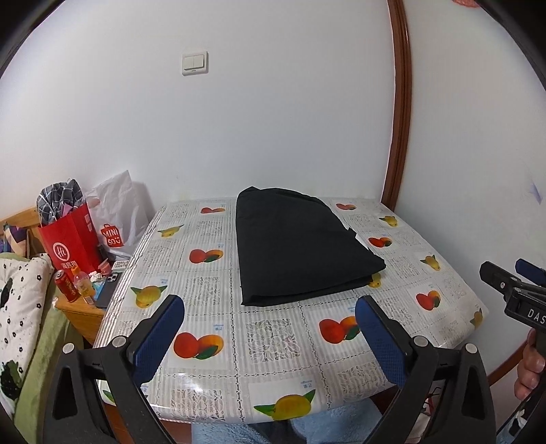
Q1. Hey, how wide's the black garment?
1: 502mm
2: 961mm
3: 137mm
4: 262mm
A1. 4

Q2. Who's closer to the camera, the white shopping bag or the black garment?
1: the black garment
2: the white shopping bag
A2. 1

